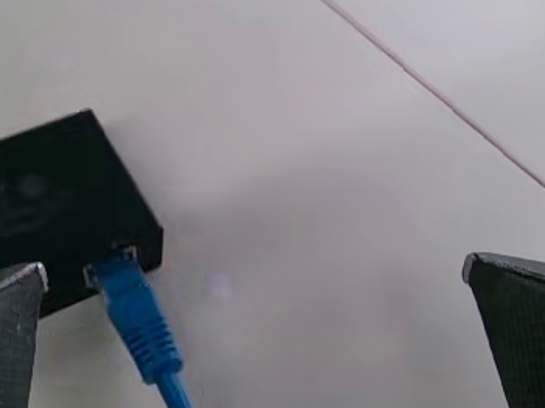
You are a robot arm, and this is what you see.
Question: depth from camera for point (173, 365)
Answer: Approx. 5.0 inches.

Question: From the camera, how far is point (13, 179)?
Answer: Approx. 5.8 inches.

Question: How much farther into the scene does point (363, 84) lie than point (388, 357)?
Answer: Approx. 2.7 inches.

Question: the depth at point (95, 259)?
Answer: Approx. 5.5 inches.

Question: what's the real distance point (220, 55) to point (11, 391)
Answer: Approx. 6.1 inches.

